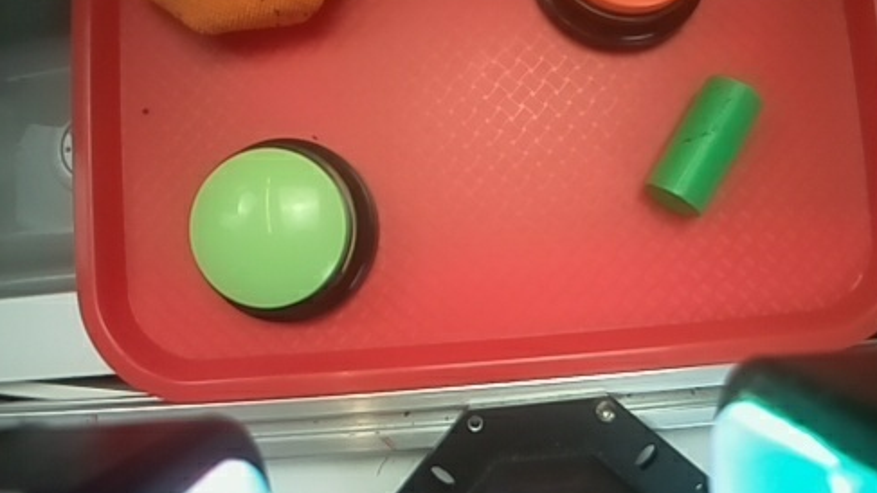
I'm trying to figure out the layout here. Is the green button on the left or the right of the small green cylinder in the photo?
left
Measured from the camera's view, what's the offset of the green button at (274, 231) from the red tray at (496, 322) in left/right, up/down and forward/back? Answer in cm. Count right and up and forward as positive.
[-9.7, 4.4, -3.3]
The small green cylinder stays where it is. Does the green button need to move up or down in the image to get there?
up
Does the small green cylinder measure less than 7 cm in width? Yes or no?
Yes.
